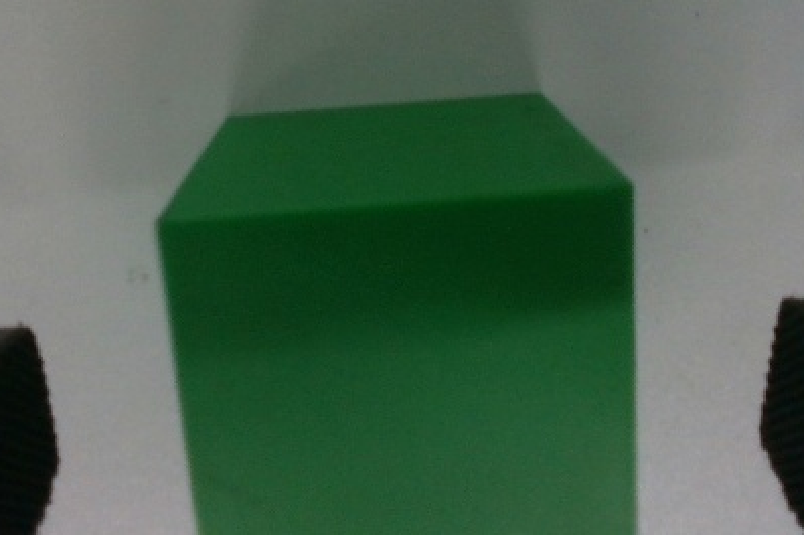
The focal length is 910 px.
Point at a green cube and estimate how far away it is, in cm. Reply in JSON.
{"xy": [393, 238], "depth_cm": 8.9}
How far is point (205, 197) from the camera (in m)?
0.10
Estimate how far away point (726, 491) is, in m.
0.15
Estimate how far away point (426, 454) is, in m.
0.10
